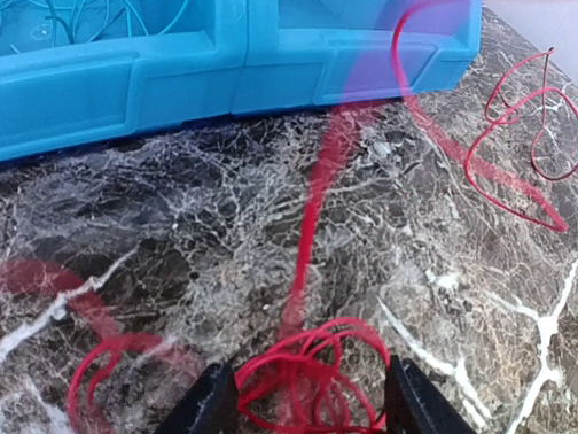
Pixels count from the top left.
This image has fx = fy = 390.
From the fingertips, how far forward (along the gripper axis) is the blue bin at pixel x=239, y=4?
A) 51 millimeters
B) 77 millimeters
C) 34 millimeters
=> B) 77 millimeters
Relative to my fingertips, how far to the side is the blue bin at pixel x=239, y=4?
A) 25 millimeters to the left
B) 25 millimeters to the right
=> A) 25 millimeters to the left
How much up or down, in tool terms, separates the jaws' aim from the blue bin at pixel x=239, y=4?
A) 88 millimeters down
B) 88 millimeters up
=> B) 88 millimeters up
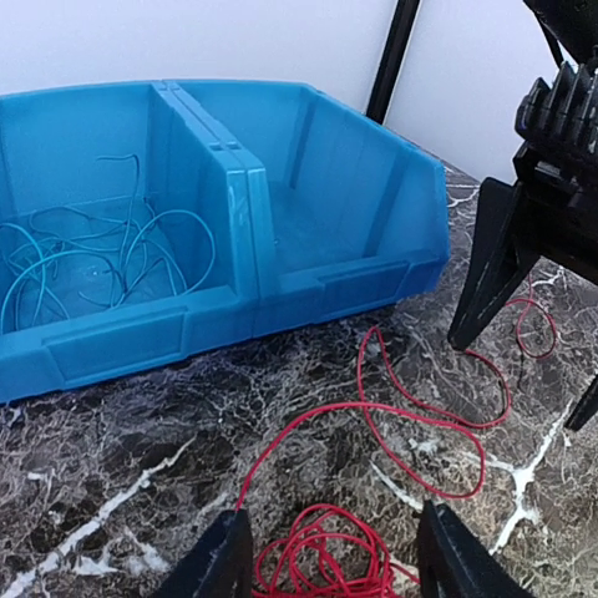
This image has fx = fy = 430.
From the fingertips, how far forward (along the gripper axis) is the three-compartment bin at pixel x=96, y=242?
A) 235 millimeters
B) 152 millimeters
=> A) 235 millimeters
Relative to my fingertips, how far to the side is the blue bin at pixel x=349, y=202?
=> 16 millimeters to the right
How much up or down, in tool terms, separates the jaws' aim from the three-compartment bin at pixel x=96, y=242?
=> 5 millimeters up
